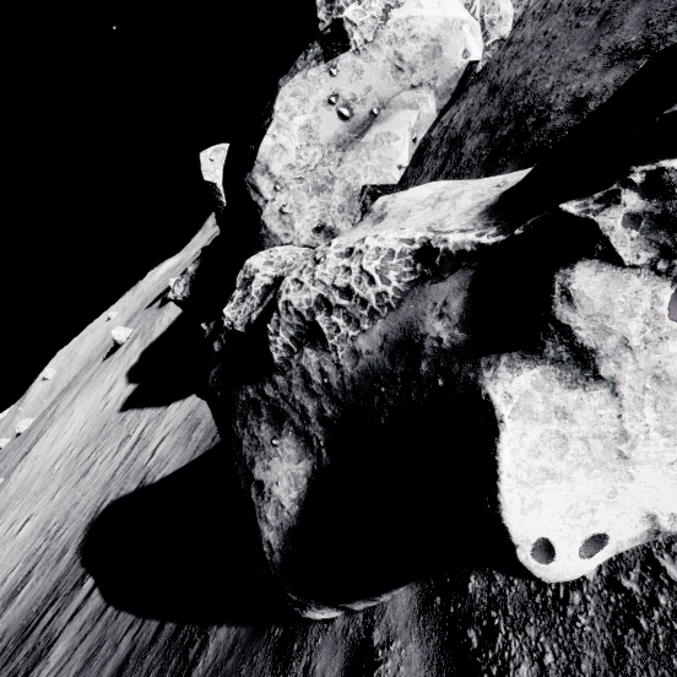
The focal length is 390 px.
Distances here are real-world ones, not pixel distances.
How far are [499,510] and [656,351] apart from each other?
3.67 feet

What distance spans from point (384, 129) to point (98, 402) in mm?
34037

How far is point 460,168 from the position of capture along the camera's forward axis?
10.5 metres

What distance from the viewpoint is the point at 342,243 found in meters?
3.55

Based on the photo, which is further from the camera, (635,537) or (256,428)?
(256,428)

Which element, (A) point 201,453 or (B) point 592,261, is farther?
(A) point 201,453

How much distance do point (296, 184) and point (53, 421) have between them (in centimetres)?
4234

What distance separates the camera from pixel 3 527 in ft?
96.9

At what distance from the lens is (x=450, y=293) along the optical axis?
109 inches

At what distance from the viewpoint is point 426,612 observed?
3.29 metres

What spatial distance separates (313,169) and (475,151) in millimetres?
5780

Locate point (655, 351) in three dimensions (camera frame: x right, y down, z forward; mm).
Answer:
(1566, 58, 1983)

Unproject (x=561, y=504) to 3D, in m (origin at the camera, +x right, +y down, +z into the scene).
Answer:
(1.13, 0.84, 2.06)

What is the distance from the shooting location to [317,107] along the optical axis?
43.5 ft

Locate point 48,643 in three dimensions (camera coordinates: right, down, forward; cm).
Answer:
(-906, 946, 1239)

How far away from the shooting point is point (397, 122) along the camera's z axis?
13.0 metres

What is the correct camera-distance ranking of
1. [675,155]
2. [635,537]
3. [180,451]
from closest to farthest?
[675,155], [635,537], [180,451]

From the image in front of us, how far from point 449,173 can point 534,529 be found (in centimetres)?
1079

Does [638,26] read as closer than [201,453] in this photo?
Yes

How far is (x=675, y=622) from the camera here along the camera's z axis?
215 centimetres

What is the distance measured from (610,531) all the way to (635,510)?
0.16 meters

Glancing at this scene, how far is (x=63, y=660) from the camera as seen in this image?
1053cm

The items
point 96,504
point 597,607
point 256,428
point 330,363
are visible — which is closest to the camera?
point 597,607
